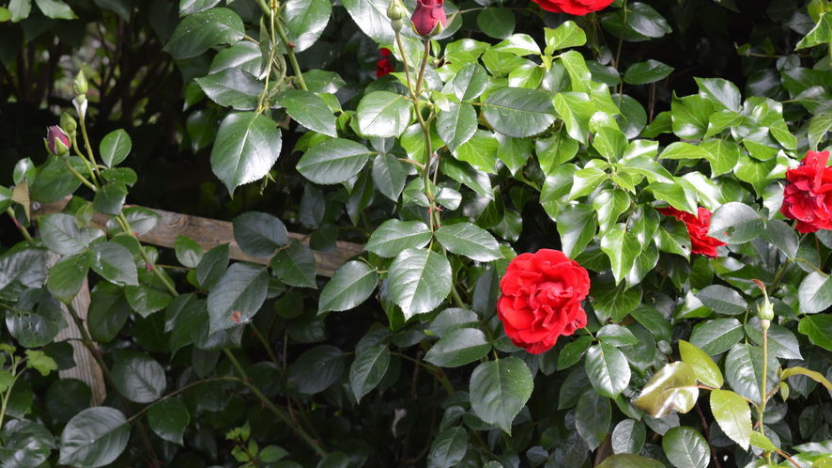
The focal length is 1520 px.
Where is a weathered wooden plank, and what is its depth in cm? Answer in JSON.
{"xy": [212, 236], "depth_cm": 130.9}
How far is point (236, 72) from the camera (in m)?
1.052
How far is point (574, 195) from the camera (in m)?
1.031
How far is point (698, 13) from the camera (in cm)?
133.9
